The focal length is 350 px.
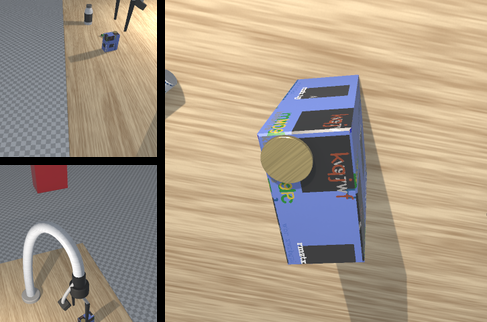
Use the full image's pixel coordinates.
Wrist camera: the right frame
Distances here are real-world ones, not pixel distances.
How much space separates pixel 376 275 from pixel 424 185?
8.5 centimetres

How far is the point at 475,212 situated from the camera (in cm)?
22.3

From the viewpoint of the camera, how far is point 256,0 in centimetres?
18.0

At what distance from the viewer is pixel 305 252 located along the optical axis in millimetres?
151

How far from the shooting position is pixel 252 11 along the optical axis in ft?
0.600

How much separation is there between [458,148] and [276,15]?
127 mm

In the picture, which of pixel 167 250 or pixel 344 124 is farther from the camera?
pixel 167 250

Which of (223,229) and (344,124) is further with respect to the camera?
(223,229)

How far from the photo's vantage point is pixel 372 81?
0.630 ft

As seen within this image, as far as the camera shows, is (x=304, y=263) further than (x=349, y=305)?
No

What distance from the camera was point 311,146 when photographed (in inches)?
5.01

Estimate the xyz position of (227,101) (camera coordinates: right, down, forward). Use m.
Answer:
(-0.058, -0.035, 0.208)

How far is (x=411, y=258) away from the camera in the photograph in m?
0.247

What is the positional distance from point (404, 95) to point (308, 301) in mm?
182

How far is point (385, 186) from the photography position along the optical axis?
222 millimetres

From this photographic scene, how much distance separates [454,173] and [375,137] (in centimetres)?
5.6

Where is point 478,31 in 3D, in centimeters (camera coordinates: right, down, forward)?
(7.8, -6.6, 17.3)
